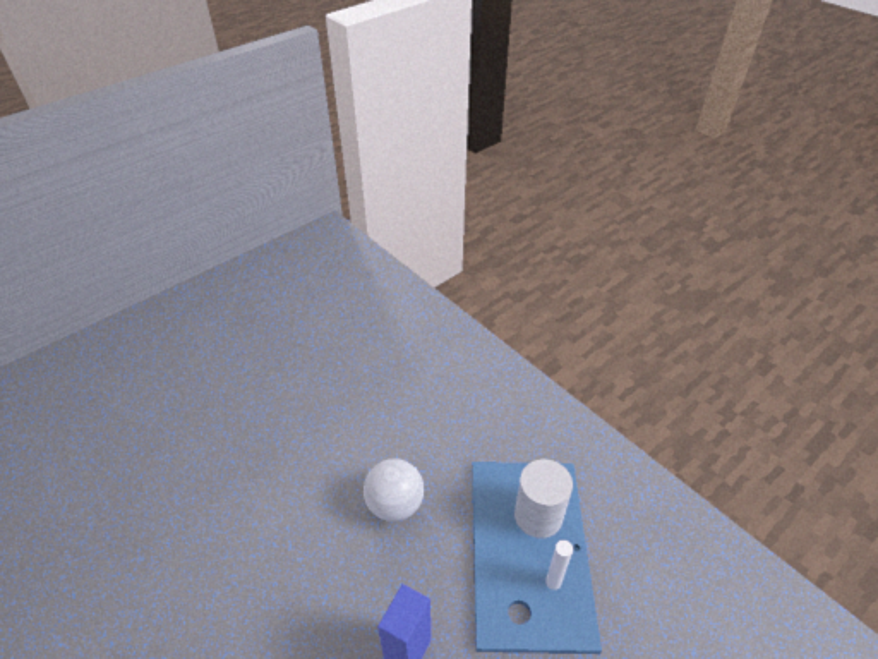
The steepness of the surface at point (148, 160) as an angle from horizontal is 90 degrees.
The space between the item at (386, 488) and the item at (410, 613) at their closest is 3 in.
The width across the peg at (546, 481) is 2 in.
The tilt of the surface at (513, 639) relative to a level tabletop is 1 degree.
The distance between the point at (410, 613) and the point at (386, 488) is 5 in.
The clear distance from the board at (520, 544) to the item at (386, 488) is 2 in.
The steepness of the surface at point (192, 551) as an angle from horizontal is 0 degrees.
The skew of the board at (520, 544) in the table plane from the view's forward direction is 1 degree.
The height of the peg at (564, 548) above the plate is 3 in.
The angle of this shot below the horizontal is 46 degrees.
